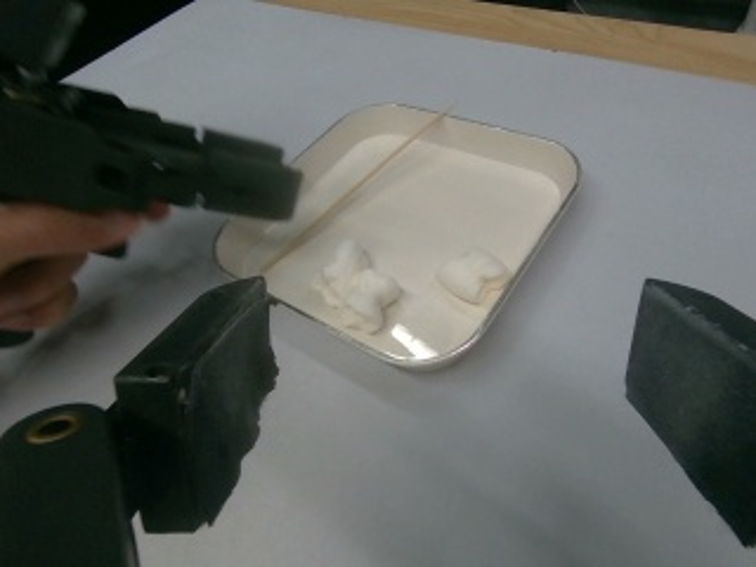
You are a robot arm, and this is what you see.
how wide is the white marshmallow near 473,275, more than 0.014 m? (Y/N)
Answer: Y
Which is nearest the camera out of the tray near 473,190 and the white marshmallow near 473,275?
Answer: white marshmallow
